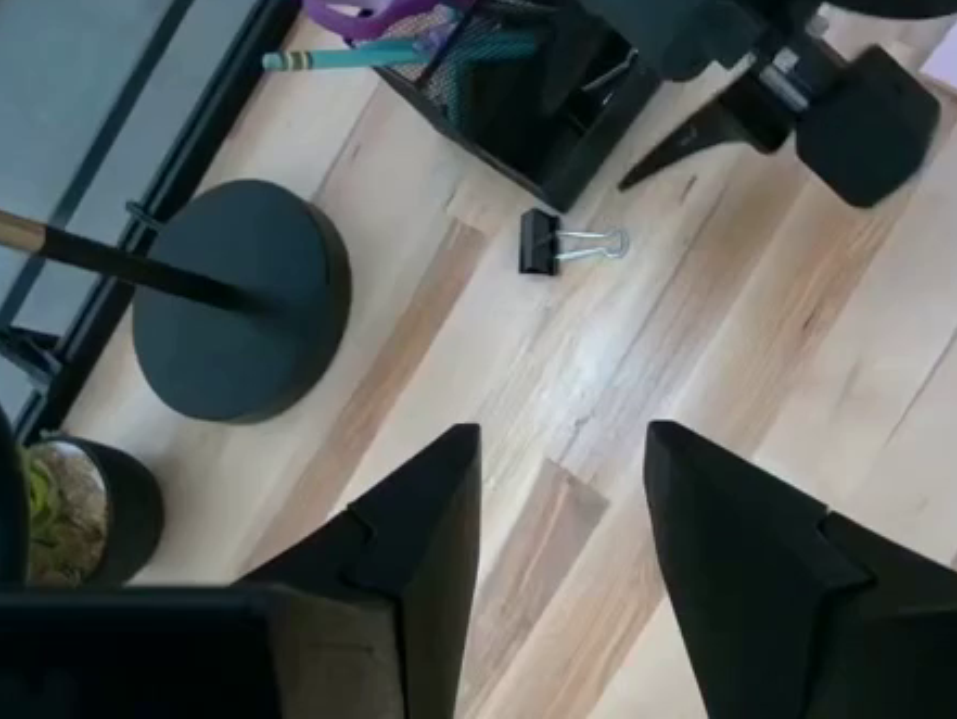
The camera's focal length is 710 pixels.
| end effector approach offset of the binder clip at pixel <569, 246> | 275 mm |
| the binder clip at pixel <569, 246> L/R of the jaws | Right |
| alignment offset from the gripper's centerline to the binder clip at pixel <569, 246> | Right by 24 mm, then down by 29 mm |
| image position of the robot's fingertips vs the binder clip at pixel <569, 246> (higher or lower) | Lower |
